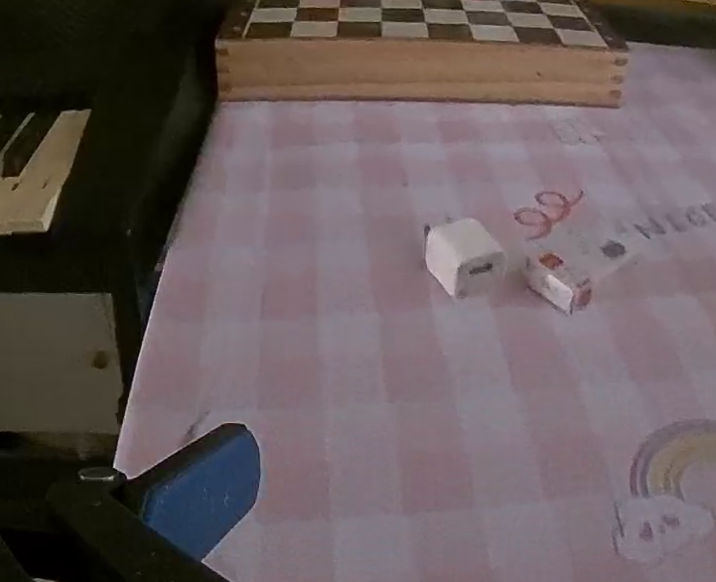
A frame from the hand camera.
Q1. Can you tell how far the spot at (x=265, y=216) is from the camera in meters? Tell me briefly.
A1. Looking through the camera, the spot at (x=265, y=216) is about 0.40 metres away.

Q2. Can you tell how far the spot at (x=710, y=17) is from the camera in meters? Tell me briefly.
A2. Looking through the camera, the spot at (x=710, y=17) is about 0.62 metres away.

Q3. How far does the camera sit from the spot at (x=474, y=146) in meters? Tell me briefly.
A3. The camera sees the spot at (x=474, y=146) at a depth of 0.46 metres.

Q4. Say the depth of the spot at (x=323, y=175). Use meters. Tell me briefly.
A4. The distance from the camera to the spot at (x=323, y=175) is 0.43 metres.

